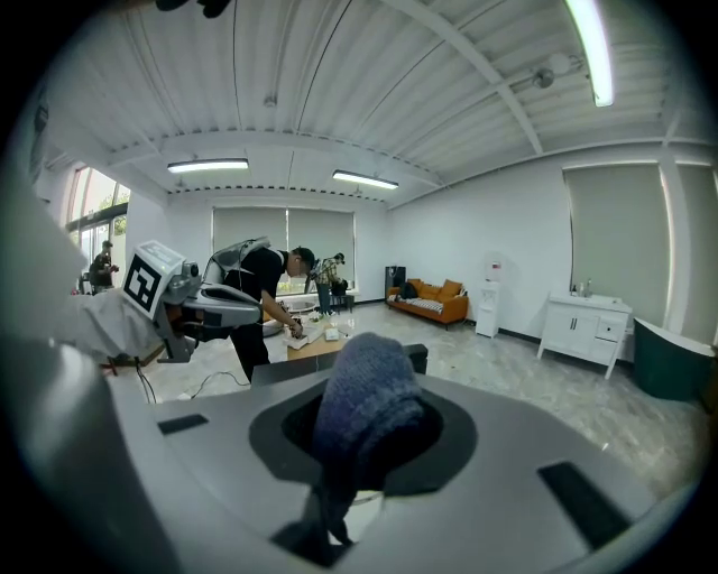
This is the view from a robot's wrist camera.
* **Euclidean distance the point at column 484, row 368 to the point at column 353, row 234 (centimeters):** 383
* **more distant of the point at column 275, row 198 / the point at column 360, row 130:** point at column 275, row 198
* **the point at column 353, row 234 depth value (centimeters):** 422
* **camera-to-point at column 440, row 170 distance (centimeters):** 256
